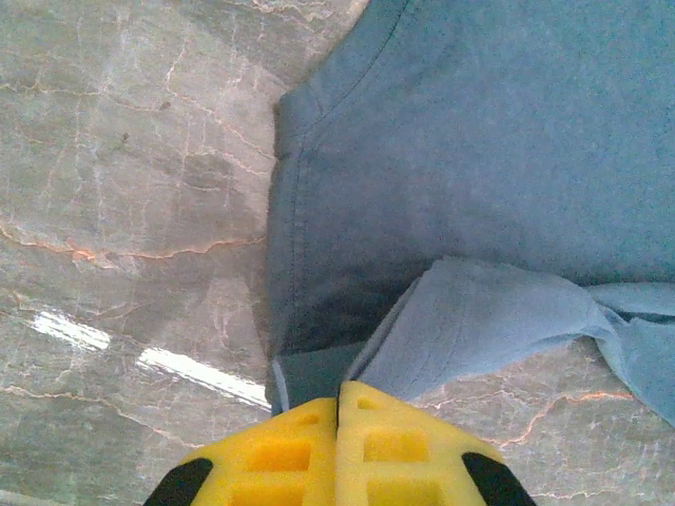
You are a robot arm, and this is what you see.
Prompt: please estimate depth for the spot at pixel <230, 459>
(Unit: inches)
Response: ~2.5 in.

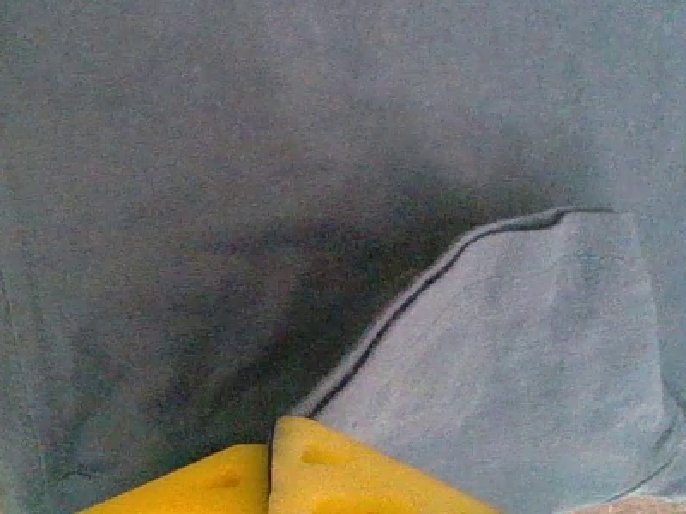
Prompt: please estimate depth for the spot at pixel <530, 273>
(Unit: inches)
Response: ~6.7 in.

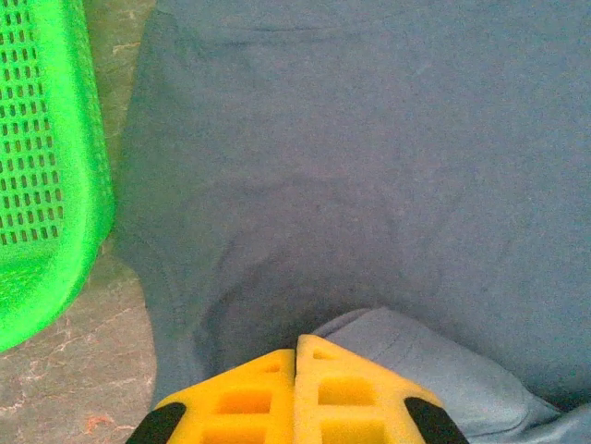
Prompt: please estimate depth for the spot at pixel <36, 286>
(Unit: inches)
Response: ~5.8 in.

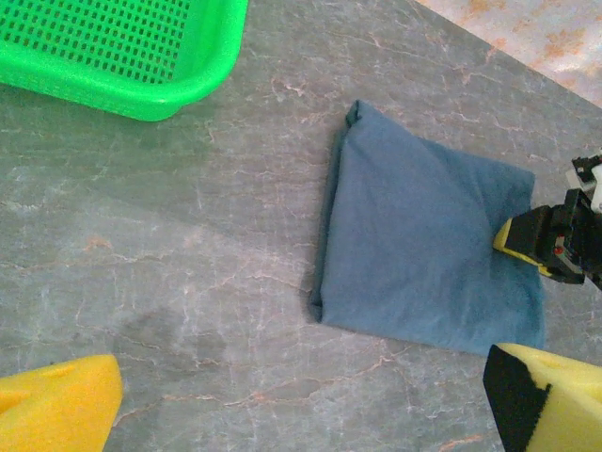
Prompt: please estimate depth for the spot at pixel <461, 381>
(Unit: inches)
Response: ~14.8 in.

